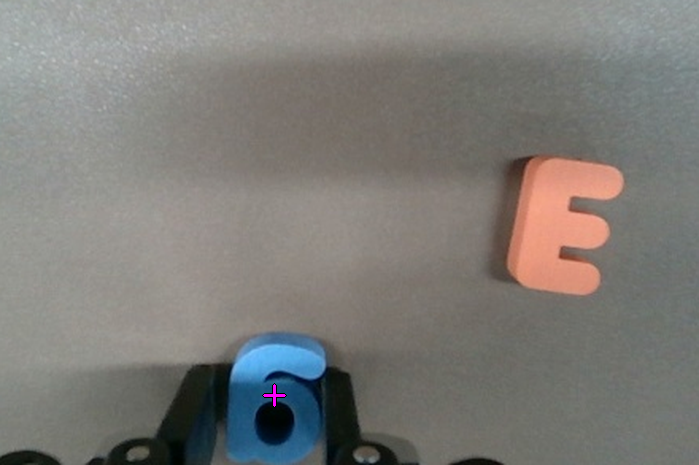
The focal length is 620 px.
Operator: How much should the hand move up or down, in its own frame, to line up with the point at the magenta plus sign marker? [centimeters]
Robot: 1.3 up
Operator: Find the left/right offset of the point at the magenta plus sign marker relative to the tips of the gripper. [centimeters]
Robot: 0.3 right
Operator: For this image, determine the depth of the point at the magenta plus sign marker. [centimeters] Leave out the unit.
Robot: 15.1
